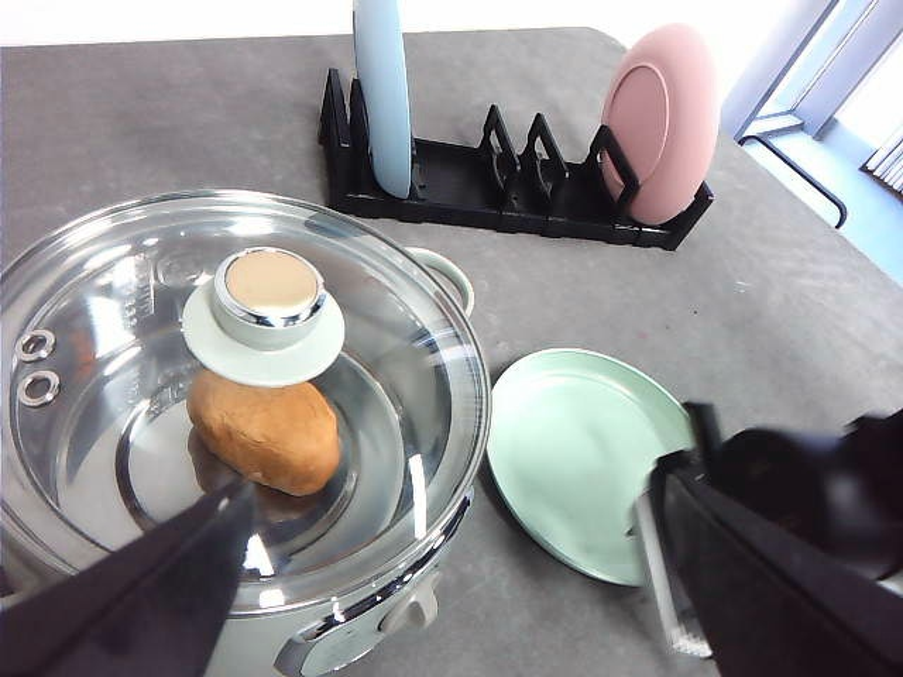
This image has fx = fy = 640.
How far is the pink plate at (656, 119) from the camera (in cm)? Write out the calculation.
Physical size ≈ 19.5 cm
Edge pixels: (660, 27), (660, 223)
Apparent size = 223 − 27 = 196 px
Depth = focal length × physical size ÷ apparent size = 640 × 19.5 ÷ 196 = 63.7 cm
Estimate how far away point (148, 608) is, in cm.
8.8
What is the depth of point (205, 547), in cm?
10.3
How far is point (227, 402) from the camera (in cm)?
34.1
